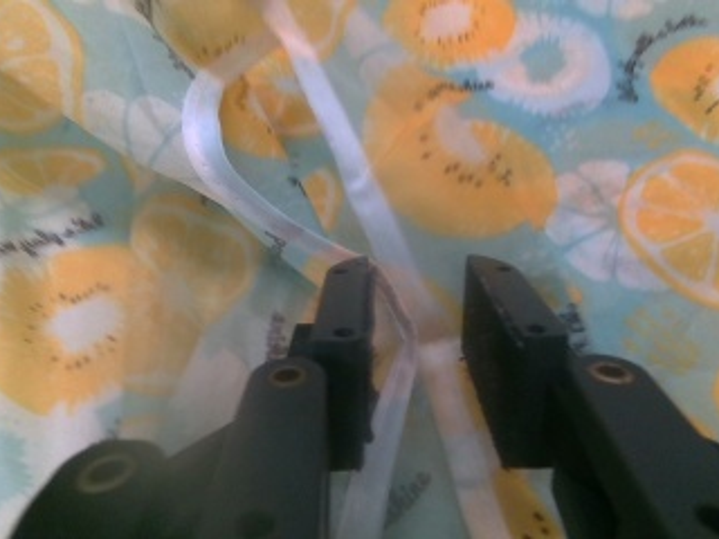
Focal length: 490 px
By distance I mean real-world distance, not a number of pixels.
dist point (326, 373) to point (495, 178)? Tell me briefly. Around 7.2 cm.
Relative to point (156, 340), how far back does point (264, 176) sit? Tell me briefly. Just about 3.3 cm.
Compute the depth of point (326, 373) in camera coordinates. Tell me briefly. Estimated at 7.7 cm.
In this picture, how far from the camera is point (448, 272)? Tell me briefly. Close to 11.4 cm.
What's the z-distance of point (623, 223) from the camera? Tell me briefly. It's about 10.7 cm away.
how far between point (264, 176) and point (448, 272)
Tell me briefly. 5.5 cm
I'd like the distance from the camera to point (495, 178). Tell me briefly. 12.2 cm.
